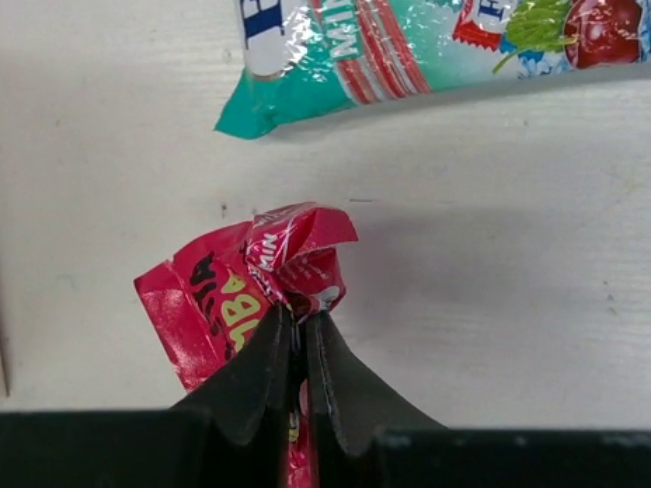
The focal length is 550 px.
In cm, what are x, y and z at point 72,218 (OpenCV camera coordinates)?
(-13.0, -1.3, 27.7)

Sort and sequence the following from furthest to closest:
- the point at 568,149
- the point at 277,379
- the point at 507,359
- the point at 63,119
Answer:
the point at 63,119 → the point at 507,359 → the point at 568,149 → the point at 277,379

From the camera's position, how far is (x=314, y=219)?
0.15 metres

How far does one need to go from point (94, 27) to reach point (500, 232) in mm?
201

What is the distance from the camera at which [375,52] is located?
17.3 centimetres

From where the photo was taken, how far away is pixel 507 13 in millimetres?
157

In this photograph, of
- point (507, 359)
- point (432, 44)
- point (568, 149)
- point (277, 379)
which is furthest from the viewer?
point (507, 359)

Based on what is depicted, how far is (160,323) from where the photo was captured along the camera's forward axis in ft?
0.59

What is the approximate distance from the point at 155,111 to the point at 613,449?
24.5cm

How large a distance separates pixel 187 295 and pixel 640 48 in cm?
14.9

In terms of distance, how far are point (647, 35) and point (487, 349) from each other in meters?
0.12

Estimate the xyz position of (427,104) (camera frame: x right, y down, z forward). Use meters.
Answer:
(0.037, -0.051, 0.206)

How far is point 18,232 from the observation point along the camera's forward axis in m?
0.29

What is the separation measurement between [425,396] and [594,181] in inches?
4.11

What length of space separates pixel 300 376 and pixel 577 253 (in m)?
0.12

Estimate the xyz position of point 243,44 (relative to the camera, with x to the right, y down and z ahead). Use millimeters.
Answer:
(-29, -71, 195)

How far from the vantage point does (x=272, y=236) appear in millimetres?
145

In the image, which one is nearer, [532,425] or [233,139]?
[532,425]

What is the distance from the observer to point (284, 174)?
0.758 ft

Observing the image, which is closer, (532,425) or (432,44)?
(532,425)

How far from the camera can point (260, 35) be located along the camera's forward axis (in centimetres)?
18.7

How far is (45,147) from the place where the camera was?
27.4cm

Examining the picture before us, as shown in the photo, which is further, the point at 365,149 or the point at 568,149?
the point at 365,149
